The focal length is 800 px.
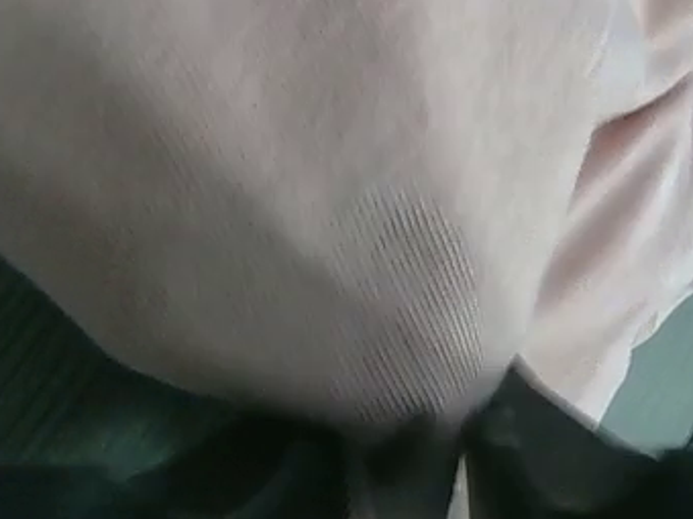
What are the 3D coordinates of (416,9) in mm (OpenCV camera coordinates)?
(9, -31, 97)

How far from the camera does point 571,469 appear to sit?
7.5 cm

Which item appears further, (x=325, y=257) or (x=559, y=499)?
(x=325, y=257)

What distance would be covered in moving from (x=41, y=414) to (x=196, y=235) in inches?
1.59

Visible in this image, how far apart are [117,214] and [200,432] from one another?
0.057m

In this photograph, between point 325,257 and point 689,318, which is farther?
point 689,318

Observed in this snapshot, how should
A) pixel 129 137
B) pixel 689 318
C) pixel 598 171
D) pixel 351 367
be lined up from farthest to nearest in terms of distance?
1. pixel 689 318
2. pixel 598 171
3. pixel 351 367
4. pixel 129 137

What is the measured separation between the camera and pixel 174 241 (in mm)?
91

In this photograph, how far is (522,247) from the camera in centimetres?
12.3

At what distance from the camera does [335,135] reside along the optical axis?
0.095 m

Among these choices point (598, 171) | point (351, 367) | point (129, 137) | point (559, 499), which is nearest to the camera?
point (559, 499)

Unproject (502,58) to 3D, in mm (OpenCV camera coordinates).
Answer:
(22, -28, 109)

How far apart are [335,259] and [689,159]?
0.119 m

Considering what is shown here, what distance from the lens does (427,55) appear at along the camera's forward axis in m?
0.099

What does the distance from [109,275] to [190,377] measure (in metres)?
0.018

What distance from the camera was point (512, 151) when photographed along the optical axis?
0.115 meters

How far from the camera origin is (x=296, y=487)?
0.268 ft

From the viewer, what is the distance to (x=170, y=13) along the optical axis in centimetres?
8.5

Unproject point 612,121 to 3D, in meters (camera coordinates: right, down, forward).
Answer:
(0.055, -0.029, 0.159)

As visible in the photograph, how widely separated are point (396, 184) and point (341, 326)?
0.76 inches

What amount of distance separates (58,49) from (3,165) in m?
0.014

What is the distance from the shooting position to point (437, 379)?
0.113 metres

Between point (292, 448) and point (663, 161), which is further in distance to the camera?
point (663, 161)
